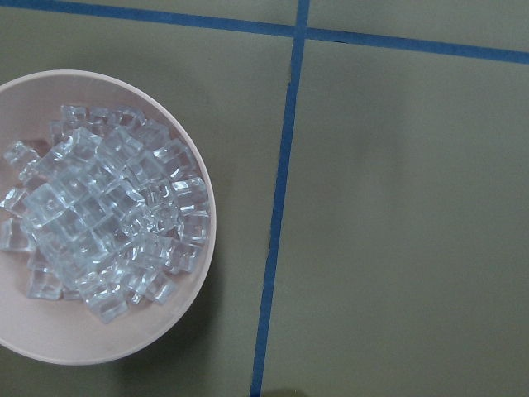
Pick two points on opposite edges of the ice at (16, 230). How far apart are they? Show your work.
Actual size ≈ 2.7 cm
Edge pixels: (16, 218), (16, 251)
Apparent size = 251 − 218 = 33 px
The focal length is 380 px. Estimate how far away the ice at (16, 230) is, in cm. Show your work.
Distance = focal length × actual size ÷ apparent size = 380 × 2.7 ÷ 33 = 31.1 cm
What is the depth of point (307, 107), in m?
0.347
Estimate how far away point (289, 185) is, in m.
0.352
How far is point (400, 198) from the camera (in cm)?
35.0
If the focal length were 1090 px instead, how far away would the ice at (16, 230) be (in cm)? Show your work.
Distance = focal length × actual size ÷ apparent size = 1090 × 2.7 ÷ 33 = 89.2 cm
